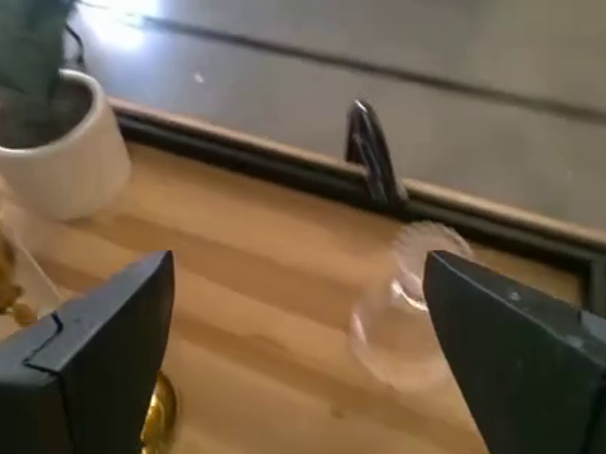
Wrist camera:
If the camera panned left, would the plant at pixel x=30, y=80's distance from the centre of the view grow?
a. yes b. no
b
Ignoring the half of the frame that the plant at pixel x=30, y=80 is in, which half remains to look at, left or right?
a. right b. left
a
